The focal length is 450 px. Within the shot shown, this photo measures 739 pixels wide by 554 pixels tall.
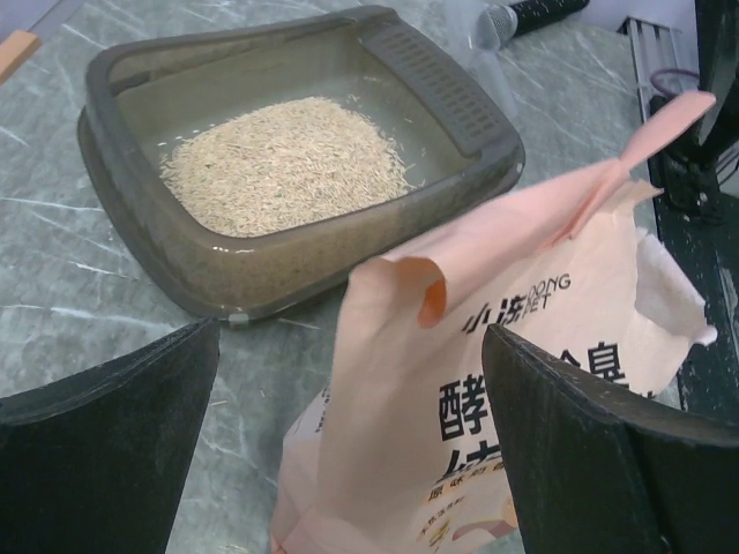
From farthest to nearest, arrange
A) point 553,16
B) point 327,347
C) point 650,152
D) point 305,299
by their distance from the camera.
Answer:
point 553,16 → point 327,347 → point 305,299 → point 650,152

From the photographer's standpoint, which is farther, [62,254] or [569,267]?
[62,254]

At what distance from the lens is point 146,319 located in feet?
1.182

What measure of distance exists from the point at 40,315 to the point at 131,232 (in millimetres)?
114

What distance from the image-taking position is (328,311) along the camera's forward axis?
389 mm

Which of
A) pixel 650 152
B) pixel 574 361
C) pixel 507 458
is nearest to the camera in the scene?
pixel 507 458

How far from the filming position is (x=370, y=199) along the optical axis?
17.20 inches

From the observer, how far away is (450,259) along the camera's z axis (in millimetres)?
99

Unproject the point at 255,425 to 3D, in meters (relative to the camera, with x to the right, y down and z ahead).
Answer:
(-0.084, 0.108, 0.336)

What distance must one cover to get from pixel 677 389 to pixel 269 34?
0.501m

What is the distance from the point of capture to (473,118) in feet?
1.394

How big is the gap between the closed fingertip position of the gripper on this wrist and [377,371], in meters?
0.018

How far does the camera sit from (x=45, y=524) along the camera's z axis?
0.235 feet

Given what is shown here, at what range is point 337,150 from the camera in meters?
0.436

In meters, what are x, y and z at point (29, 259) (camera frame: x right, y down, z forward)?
(-0.279, -0.017, 0.368)

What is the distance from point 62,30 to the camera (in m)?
0.498

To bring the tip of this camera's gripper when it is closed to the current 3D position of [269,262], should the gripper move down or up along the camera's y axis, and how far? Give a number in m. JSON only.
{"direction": "up", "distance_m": 0.029}

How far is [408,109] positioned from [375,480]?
0.393 meters

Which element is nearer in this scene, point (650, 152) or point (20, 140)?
point (650, 152)

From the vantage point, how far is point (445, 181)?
0.362 meters

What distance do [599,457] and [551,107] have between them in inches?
23.29

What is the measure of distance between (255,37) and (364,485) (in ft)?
1.337

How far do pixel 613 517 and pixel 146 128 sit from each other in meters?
0.456

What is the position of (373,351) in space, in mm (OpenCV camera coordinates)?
(2, 21, 131)

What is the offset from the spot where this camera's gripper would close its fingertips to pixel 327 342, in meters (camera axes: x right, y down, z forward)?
(-0.028, 0.034, 0.227)

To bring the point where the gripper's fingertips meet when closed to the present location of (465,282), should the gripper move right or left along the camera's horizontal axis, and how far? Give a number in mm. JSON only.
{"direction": "right", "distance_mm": 28}

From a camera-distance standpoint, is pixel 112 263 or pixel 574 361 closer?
pixel 574 361
